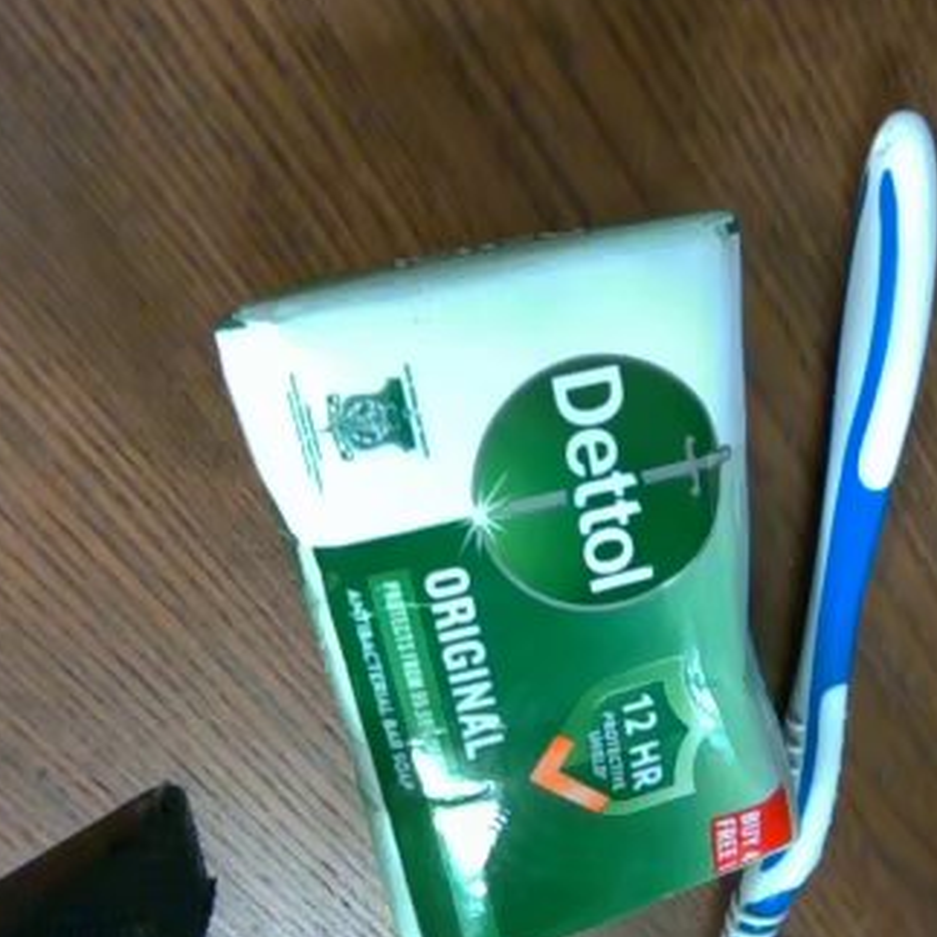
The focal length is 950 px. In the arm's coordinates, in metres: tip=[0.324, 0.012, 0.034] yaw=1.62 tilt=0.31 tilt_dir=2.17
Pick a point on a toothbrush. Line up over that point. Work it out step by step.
Toothbrush: pixel (897, 233)
Going straight down, the gripper lands at: (561, 749)
Offset right in the picture: about 0.050 m
Offset up in the picture: about 0.059 m
Picture right, in the arm's axes = (cos(yaw), sin(yaw)) = (cos(1.62), sin(1.62)) = (-0.049, 0.999)
Picture up, in the arm's axes = (-sin(yaw), cos(yaw)) = (-0.999, -0.049)
Move = offset right * picture right + offset up * picture up = 0.050 * (-0.049, 0.999) + 0.059 * (-0.999, -0.049) = (-0.061, 0.047) m
Target = tip + move = (0.324, 0.012) + (-0.061, 0.047) = (0.263, 0.059) m
Length of the move = sqrt((-0.061)^2 + 0.047^2) = 0.077 m
Lined up already (within 0.02 m)? 0.077 >= 0.02, so no
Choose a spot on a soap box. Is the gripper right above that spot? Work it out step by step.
Soap box: pixel (491, 395)
Going straight down, the gripper lands at: (561, 749)
Offset right in the picture: about -0.007 m
Offset up in the picture: about 0.042 m
Picture right, in the arm's axes = (cos(yaw), sin(yaw)) = (cos(1.62), sin(1.62)) = (-0.049, 0.999)
Picture up, in the arm's axes = (-sin(yaw), cos(yaw)) = (-0.999, -0.049)
Move = offset right * picture right + offset up * picture up = -0.007 * (-0.049, 0.999) + 0.042 * (-0.999, -0.049) = (-0.042, -0.009) m
Target = tip + move = (0.324, 0.012) + (-0.042, -0.009) = (0.282, 0.003) m
Length of the move = sqrt((-0.042)^2 + (-0.009)^2) = 0.043 m
Lined up (within 0.02 m)? 0.043 >= 0.02, so no
